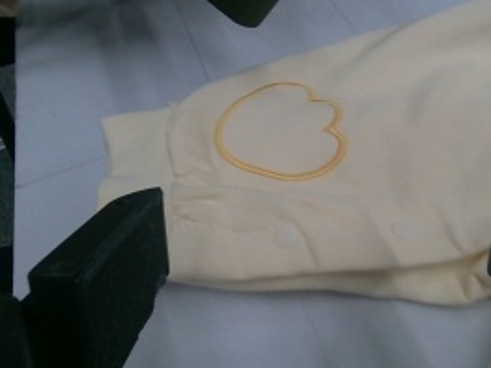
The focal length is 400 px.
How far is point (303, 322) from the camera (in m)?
0.149
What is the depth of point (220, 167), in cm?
16.8
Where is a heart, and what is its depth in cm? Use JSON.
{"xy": [281, 176], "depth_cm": 16.4}
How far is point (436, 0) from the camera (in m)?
0.252
